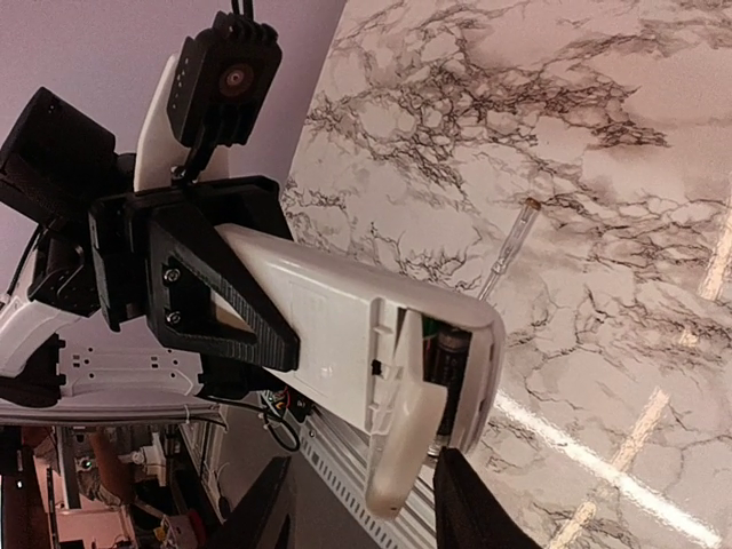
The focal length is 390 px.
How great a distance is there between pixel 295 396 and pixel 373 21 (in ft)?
1.895

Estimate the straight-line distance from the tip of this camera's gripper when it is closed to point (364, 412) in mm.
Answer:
26

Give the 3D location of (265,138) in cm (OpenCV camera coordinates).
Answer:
(-16.5, -24.0, 67.6)

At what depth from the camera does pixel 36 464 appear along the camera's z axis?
274.3 cm

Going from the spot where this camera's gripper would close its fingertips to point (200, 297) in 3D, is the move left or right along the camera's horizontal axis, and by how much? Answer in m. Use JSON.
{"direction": "left", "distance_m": 0.069}

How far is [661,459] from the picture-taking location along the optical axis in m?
0.209

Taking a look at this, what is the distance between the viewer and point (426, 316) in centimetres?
9.7

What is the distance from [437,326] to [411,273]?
32.9 cm

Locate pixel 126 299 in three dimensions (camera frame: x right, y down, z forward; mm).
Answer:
(-107, 13, 162)

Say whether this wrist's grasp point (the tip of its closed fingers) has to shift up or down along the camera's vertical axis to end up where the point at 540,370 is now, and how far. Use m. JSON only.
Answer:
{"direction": "down", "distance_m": 0.032}

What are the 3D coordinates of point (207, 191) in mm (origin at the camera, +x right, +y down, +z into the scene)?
(-68, -37, 170)

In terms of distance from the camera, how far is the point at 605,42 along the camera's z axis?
0.263 metres

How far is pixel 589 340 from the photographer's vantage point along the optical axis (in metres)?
0.271

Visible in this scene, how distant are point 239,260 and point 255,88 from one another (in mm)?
70

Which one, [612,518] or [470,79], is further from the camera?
[470,79]

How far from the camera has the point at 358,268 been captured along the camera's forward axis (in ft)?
0.388

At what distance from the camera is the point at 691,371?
0.204 m

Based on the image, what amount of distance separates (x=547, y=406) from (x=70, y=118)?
1.282 feet

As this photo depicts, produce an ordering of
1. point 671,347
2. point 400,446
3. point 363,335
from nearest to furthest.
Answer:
point 400,446
point 363,335
point 671,347

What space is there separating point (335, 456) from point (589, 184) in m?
0.441

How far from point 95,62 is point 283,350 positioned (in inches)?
24.18

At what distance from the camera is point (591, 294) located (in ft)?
0.897

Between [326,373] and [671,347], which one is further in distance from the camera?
[671,347]

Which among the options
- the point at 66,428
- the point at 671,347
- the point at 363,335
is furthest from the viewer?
the point at 66,428

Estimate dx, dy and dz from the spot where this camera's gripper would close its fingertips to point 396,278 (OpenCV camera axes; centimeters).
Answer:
(0.9, -4.9, 1.7)

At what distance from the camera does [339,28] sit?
23.35 inches

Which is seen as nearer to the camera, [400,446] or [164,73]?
[400,446]
